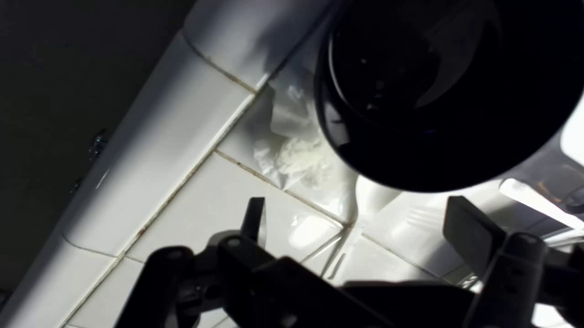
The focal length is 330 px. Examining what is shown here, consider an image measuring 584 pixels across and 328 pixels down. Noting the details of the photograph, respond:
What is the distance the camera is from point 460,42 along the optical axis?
147 millimetres

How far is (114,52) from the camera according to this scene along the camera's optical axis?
1.06m

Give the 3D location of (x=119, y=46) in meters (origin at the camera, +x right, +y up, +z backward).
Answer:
(-0.547, 0.378, -1.049)

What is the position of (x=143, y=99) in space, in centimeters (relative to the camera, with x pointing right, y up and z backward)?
(-7.2, 3.3, -16.1)

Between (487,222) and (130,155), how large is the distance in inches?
6.63

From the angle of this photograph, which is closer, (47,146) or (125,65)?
(125,65)

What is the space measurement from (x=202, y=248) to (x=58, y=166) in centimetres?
140.9

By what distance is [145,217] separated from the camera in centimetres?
20.5

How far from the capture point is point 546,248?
0.11 meters

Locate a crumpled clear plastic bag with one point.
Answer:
[301,157]

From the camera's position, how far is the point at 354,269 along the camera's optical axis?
0.861 ft

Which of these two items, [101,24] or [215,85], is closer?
[215,85]

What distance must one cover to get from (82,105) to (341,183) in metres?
1.26

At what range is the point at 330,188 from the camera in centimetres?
20.3

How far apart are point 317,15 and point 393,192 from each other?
0.371 ft

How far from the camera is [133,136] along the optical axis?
0.17 metres

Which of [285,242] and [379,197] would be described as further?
[285,242]

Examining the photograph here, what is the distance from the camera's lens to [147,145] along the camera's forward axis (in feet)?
0.56
